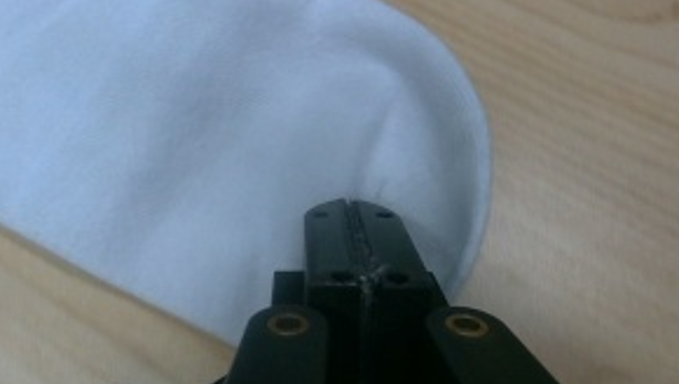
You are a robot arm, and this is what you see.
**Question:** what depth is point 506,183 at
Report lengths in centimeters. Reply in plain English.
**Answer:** Seen from the camera, point 506,183 lies at a depth of 12.7 centimeters.

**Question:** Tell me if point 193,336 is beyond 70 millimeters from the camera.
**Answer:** Yes

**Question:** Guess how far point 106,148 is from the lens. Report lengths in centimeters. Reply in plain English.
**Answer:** Point 106,148 appears at a camera distance of 11.4 centimeters.

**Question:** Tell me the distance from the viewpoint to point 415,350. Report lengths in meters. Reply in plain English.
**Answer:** Along the camera's viewing axis, point 415,350 is 0.077 meters out.

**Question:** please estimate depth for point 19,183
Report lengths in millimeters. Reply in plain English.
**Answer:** Point 19,183 has a depth from the camera of 108 millimeters.

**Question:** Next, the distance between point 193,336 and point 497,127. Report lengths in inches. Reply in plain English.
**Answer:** The distance from point 193,336 to point 497,127 is 3.5 inches.

